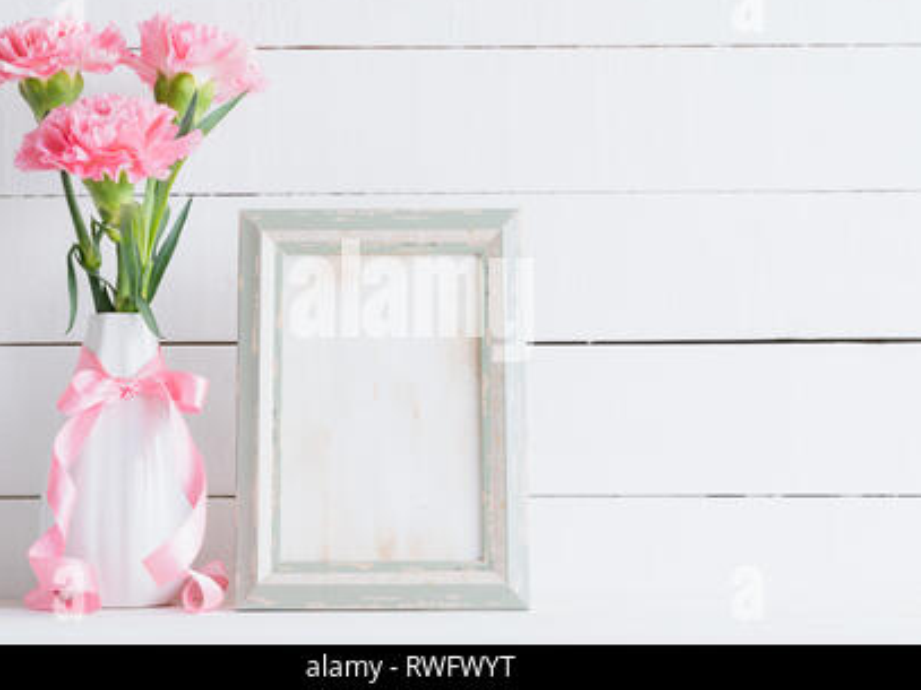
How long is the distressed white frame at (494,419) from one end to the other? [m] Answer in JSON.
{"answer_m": 0.208}
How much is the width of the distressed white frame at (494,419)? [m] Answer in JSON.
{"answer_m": 0.148}
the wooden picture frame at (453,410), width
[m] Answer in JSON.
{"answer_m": 0.149}
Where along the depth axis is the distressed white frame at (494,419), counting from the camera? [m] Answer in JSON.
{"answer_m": 0.808}
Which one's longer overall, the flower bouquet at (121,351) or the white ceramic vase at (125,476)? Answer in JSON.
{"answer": "flower bouquet"}
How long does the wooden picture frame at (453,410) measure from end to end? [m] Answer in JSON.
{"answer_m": 0.209}
